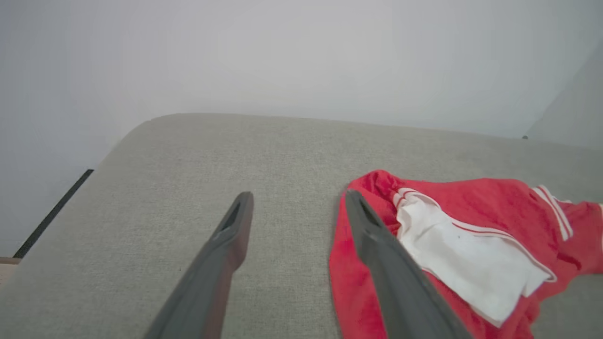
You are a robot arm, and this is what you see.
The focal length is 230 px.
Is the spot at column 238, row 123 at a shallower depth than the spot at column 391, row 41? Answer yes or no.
yes
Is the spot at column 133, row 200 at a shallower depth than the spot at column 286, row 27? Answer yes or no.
yes
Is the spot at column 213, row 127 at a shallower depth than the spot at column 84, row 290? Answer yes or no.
no
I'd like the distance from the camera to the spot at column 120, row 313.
The estimated depth of the spot at column 120, row 313 from the camera is 7.5 inches.
